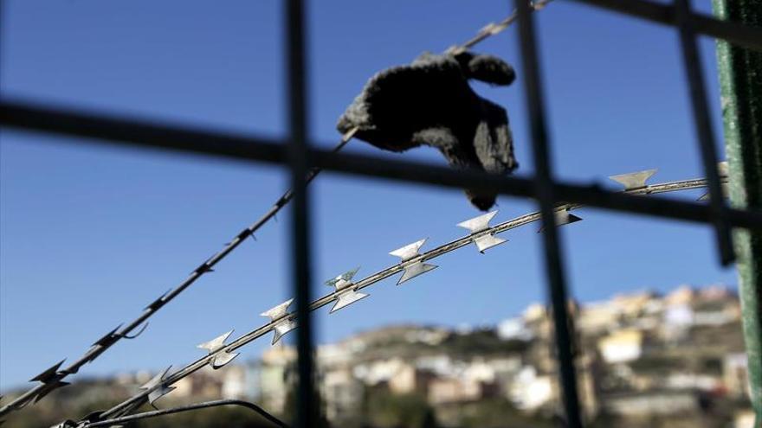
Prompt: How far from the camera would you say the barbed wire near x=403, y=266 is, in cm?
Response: 129.7 cm.

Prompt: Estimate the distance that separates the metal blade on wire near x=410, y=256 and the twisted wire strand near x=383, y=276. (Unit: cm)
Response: 2.9 cm.

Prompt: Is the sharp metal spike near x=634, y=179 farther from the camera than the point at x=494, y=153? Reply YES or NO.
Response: YES.

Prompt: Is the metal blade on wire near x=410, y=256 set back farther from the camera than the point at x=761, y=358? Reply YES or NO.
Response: YES.

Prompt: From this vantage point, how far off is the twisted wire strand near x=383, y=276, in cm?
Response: 130.9 cm.

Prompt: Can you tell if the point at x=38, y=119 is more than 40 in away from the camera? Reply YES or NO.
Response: NO.

